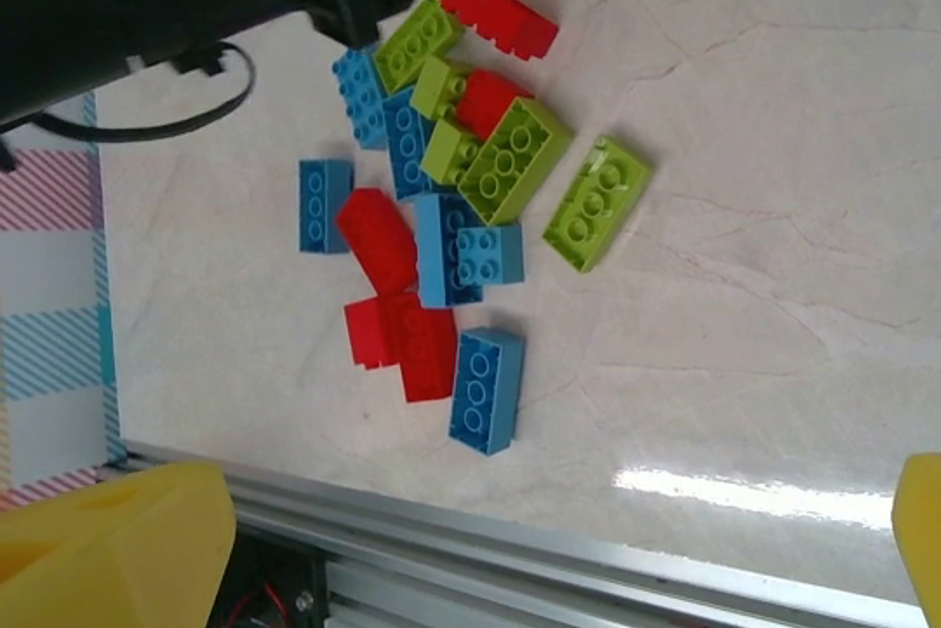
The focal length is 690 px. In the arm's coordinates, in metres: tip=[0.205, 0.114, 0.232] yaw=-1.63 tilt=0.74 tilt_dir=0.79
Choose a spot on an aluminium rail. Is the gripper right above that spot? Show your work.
Aluminium rail: at (524, 557)
Going straight down, the gripper lands at: (870, 322)
Error right in the picture ≈ -0.190 m
Error up in the picture ≈ -0.151 m
Picture right, in the arm's axes = (cos(yaw), sin(yaw)) = (cos(-1.63), sin(-1.63)) = (-0.059, -0.998)
Picture up, in the arm's axes = (-sin(yaw), cos(yaw)) = (0.998, -0.059)
Move = error right × picture right + error up × picture up = -0.190 × (-0.059, -0.998) + (-0.151) × (0.998, -0.059) = (-0.139, 0.199) m
Goal = tip + move = (0.205, 0.114) + (-0.139, 0.199) = (0.066, 0.313) m
Distance to move = √((-0.139)² + 0.199²) = 0.243 m
Lined up (within 0.02 m)? 0.243 ≥ 0.02, so no
